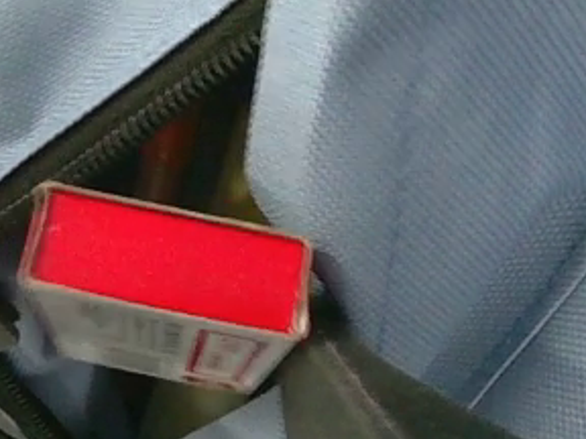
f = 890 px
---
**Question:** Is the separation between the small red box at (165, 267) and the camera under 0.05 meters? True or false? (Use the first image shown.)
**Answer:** false

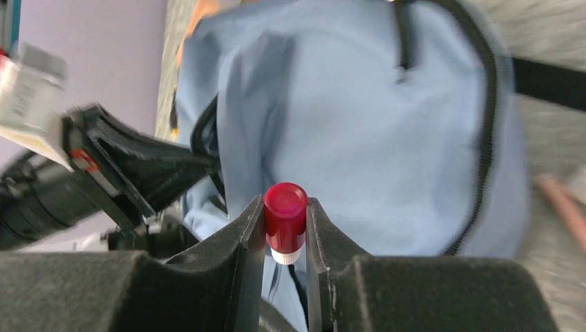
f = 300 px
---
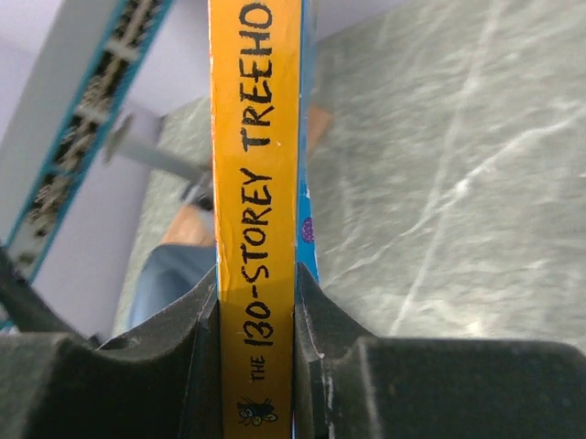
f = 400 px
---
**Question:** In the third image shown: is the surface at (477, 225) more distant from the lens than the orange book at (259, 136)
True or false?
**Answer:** true

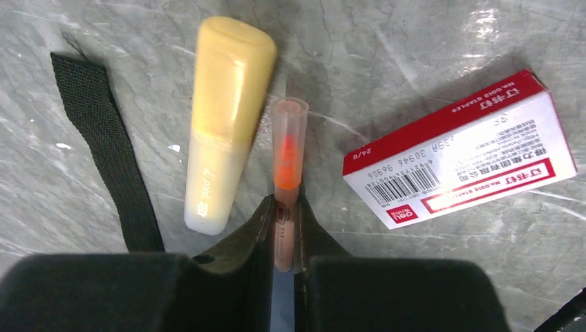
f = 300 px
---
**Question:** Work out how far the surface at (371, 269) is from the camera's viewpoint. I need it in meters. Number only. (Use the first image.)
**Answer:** 0.131

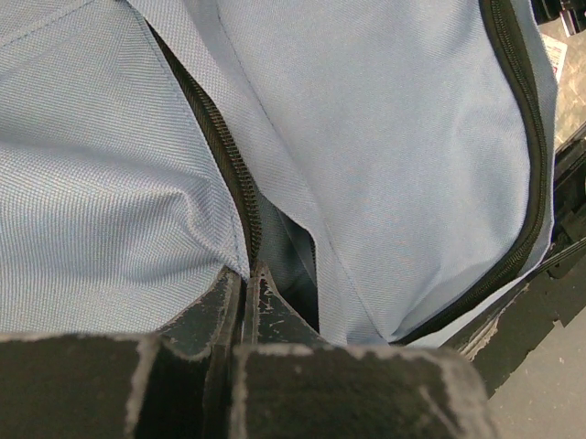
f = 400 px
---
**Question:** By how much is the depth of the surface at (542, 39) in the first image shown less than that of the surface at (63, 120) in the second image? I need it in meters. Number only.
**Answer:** 0.112

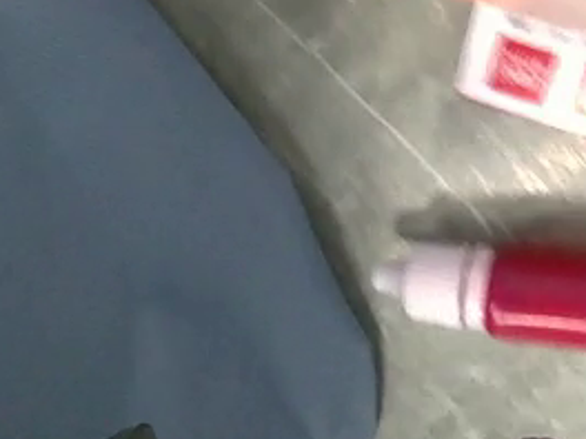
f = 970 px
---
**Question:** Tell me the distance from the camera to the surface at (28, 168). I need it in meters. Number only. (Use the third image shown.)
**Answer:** 0.408

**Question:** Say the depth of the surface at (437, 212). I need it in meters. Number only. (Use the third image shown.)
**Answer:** 0.425

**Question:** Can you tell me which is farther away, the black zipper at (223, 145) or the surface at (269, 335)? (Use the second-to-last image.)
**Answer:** black zipper at (223, 145)

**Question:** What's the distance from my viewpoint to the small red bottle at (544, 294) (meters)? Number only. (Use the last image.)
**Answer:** 0.185

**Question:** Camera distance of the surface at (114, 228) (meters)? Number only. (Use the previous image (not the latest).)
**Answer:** 0.163

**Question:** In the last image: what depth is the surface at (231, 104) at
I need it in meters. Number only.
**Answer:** 0.202

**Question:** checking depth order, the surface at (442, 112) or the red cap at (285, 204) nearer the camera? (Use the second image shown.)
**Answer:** red cap at (285, 204)

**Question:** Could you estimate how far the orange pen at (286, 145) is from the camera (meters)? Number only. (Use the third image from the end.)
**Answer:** 0.115

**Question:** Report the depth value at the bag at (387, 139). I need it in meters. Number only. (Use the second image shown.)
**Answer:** 0.209

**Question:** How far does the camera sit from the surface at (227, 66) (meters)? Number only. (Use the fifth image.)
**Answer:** 0.182

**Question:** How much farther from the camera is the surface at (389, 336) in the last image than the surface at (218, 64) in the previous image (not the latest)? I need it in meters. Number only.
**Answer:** 0.053

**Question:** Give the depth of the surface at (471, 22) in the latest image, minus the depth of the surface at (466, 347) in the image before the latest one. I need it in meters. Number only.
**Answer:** -0.176

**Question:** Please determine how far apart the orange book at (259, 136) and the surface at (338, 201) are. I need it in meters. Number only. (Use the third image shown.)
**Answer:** 0.437

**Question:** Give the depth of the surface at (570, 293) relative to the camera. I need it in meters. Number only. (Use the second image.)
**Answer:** 0.207

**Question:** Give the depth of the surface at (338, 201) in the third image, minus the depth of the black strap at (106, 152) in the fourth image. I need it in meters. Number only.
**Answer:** 0.367

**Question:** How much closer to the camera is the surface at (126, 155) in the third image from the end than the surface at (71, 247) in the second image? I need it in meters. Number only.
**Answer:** 0.324

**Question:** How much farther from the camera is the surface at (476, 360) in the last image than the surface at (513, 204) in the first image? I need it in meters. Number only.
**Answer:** 0.091

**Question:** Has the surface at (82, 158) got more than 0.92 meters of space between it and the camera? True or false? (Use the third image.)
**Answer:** false

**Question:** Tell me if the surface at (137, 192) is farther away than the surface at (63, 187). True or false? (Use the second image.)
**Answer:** true

